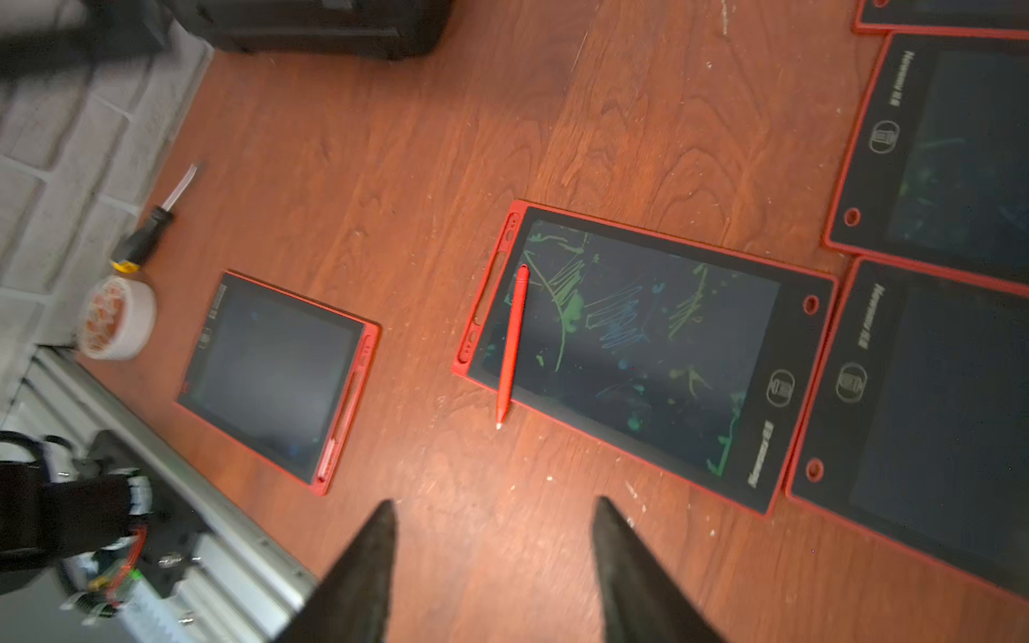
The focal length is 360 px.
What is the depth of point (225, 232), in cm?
40.6
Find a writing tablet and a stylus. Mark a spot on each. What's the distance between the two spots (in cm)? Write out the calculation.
Writing tablet: pixel (641, 345), depth ≈ 25.0 cm
Stylus: pixel (511, 345), depth ≈ 27.6 cm
Difference in the image plane ≈ 9.0 cm
Depth difference = 27.6 - 25.0 = 2.6 cm
Total distance = √(difference in the image plane² + depth difference²) = √(9.0² + 2.6²) = 9.4 cm
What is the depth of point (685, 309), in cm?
24.5
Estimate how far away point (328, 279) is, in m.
0.348
